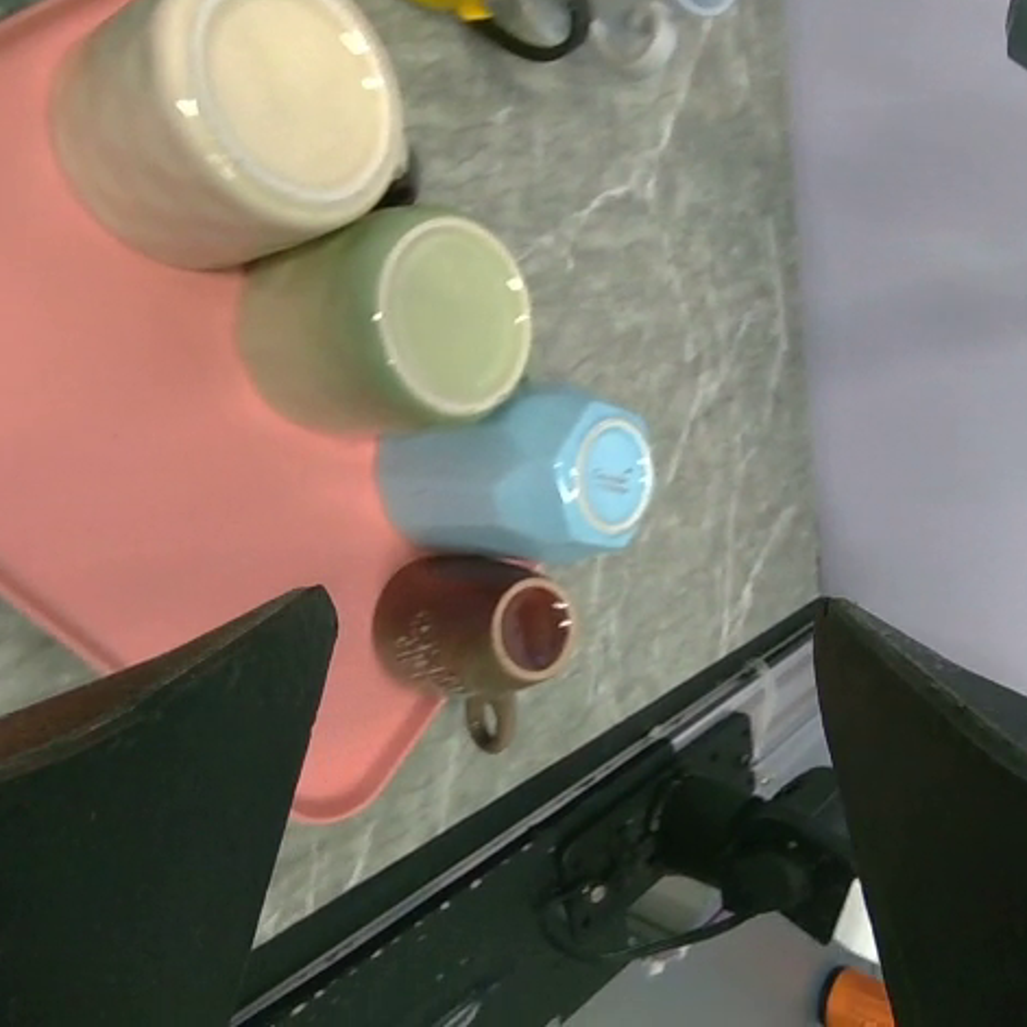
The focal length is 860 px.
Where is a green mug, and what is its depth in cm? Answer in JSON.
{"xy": [391, 323], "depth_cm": 29.1}
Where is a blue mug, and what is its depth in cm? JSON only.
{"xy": [546, 480], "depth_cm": 33.1}
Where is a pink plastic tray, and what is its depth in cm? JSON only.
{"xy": [99, 461], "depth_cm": 30.6}
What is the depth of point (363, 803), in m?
0.38
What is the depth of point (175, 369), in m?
0.32
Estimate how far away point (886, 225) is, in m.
0.66
